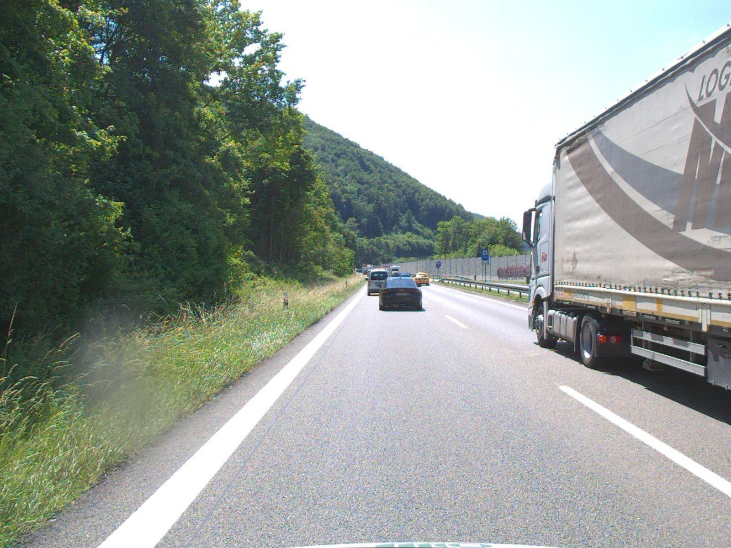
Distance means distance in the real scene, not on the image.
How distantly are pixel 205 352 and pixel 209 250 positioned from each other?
1424 centimetres

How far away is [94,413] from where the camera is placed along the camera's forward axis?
6943mm

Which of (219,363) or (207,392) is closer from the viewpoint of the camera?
(207,392)

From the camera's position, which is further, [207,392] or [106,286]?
[106,286]

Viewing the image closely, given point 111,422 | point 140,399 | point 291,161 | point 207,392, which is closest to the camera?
point 111,422

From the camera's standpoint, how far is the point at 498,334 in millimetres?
19475

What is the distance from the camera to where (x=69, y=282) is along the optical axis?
14.0 meters

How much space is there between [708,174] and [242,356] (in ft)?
23.4

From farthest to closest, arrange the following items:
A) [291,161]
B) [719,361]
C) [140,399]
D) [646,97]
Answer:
1. [291,161]
2. [646,97]
3. [719,361]
4. [140,399]

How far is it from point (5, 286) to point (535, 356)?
30.2 ft

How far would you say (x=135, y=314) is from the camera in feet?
55.4

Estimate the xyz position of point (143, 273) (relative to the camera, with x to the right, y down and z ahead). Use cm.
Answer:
(-574, -2, 1932)

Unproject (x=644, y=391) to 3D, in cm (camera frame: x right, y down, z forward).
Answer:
(380, 152, 988)

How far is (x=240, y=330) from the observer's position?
580 inches

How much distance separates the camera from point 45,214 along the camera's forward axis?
1189 cm

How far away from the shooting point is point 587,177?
12.6m

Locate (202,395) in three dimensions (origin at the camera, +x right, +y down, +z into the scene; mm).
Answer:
(-1923, 1367, 8811)

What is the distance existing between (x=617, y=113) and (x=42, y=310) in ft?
33.0

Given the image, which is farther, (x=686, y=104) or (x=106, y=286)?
(x=106, y=286)

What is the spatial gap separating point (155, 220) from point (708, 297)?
1521 cm

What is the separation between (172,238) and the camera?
21.2 m

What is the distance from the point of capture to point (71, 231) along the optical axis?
13832 mm

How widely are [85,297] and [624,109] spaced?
36.2 ft
